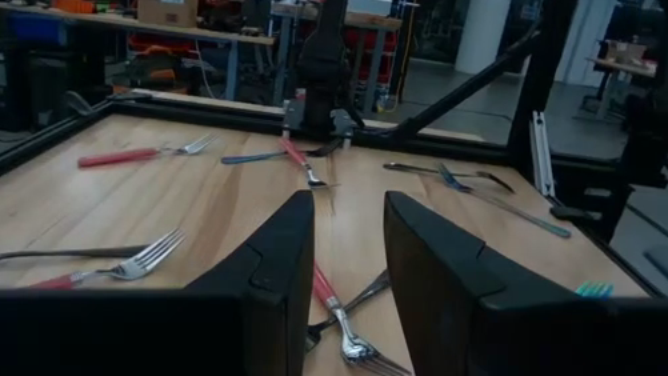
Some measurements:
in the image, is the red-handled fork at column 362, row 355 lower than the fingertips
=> yes
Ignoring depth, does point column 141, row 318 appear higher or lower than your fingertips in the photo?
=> lower
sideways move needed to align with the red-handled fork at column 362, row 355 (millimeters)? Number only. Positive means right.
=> 21
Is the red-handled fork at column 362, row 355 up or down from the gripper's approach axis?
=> down
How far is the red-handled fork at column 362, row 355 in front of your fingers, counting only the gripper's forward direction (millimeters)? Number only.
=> 147
